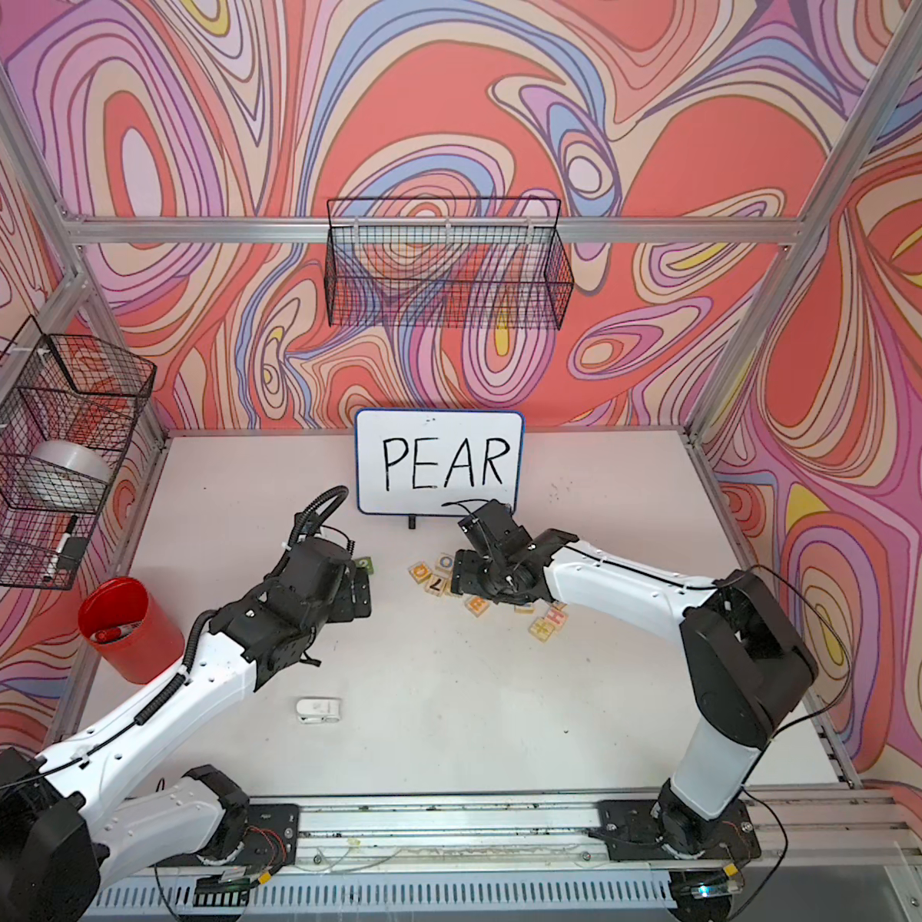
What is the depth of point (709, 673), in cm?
48.3
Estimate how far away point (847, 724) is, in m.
0.856
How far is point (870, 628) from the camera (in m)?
0.794
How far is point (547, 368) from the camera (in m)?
1.155
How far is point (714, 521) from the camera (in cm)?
108.7
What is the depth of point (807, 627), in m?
0.940
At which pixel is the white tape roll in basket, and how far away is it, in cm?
(82, 475), 71.3 cm
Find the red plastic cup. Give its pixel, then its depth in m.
(118, 616), 0.804 m
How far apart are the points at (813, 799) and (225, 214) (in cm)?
123.8
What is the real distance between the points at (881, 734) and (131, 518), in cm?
130.1
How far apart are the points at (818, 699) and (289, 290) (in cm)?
112.8
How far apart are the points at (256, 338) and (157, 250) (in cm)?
22.1
